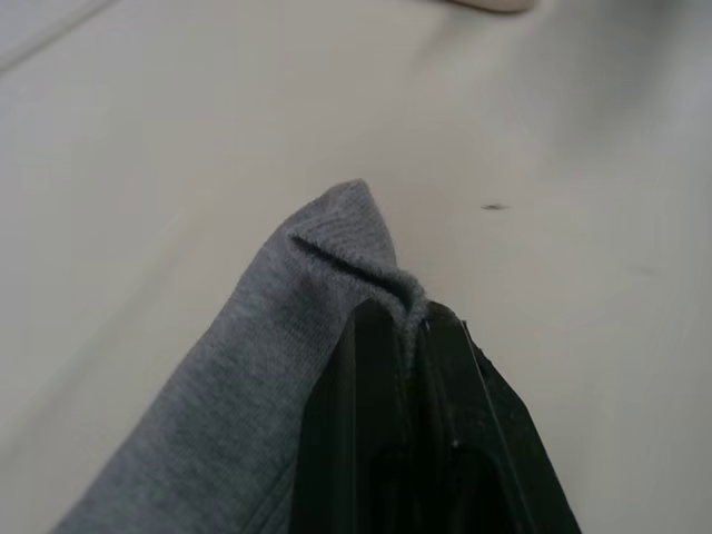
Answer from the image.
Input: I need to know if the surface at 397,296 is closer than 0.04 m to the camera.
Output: No.
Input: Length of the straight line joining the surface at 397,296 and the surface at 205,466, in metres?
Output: Roughly 0.047 m in a straight line.
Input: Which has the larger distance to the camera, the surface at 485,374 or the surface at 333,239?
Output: I think the surface at 333,239.
